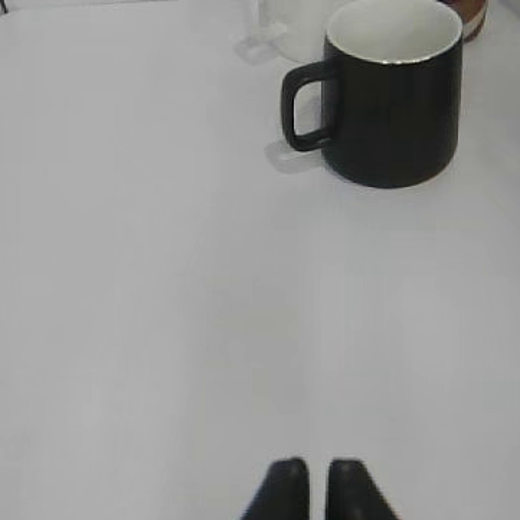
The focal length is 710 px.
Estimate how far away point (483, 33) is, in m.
0.573
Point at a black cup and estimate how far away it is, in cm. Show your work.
Pixel: (389, 72)
Endpoints: (281, 93), (458, 93)
Size in pixels = 458 − 281 = 177 px
Actual size ≈ 10.6 cm
Distance from the camera = focal length × actual size ÷ size in pixels = 710 × 10.6 ÷ 177 = 42.5 cm
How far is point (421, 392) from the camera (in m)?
0.342
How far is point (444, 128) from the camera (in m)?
0.434
